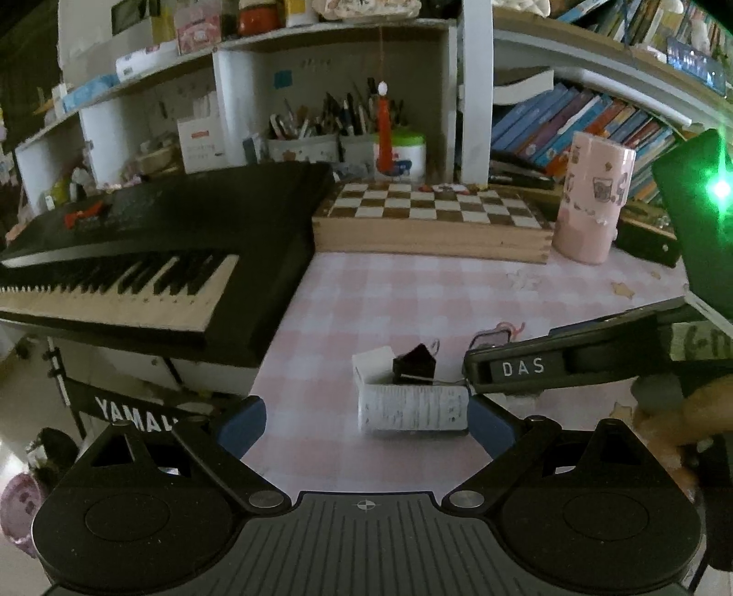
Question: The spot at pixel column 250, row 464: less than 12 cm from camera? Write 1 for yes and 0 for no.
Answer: 0

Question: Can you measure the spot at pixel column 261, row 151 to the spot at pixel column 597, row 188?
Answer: ~58.2 cm

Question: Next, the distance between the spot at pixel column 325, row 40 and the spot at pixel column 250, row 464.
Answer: ~69.4 cm

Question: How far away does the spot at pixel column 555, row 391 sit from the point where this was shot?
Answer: ~23.4 cm

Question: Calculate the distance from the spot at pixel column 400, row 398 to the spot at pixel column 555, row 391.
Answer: ~13.0 cm

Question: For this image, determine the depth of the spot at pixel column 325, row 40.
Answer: ~49.7 cm

